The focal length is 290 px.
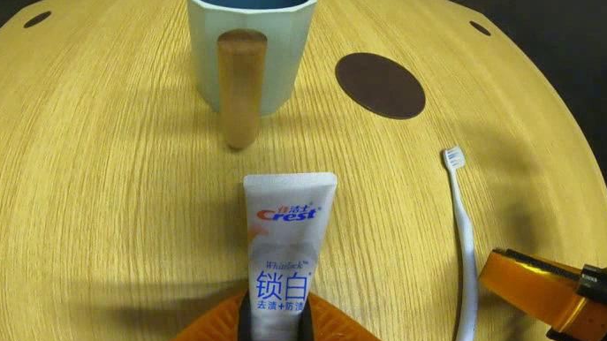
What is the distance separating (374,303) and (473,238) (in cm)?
9.9

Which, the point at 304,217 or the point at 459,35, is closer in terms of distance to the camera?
the point at 304,217

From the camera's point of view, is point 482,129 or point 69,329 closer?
point 69,329

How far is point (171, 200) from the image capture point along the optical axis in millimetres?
158

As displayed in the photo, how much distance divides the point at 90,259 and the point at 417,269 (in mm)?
208

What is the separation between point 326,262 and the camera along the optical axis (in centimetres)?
15.7

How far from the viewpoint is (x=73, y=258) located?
12.3 centimetres

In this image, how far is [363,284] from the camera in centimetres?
15.5

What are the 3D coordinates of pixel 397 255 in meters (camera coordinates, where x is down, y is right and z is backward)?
(0.061, 0.061, -0.167)

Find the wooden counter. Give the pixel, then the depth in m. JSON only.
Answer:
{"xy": [64, 210], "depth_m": 0.135}

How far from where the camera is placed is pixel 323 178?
0.404ft

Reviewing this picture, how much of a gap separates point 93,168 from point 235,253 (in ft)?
0.39

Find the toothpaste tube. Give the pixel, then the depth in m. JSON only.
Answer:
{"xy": [283, 255], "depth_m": 0.119}

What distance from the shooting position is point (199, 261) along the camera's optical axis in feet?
0.47

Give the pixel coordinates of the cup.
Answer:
[251,39]

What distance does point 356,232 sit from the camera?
169mm

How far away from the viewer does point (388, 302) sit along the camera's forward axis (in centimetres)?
15.1

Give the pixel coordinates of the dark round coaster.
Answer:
(380,85)

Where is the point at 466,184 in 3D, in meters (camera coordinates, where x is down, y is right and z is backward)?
(0.011, 0.136, -0.208)

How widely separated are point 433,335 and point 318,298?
95 millimetres

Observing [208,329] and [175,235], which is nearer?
[208,329]
